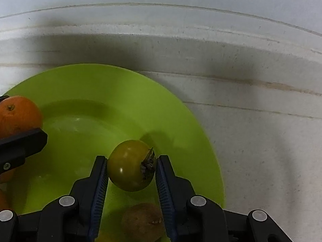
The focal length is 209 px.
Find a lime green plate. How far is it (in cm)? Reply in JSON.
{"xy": [183, 116], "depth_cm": 14.2}
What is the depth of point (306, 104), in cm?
15.2
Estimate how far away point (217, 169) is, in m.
0.119
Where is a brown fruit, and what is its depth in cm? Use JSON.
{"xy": [142, 223], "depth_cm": 10.2}
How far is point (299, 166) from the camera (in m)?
0.127
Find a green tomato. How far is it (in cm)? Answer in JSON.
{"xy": [131, 169], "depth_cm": 10.6}
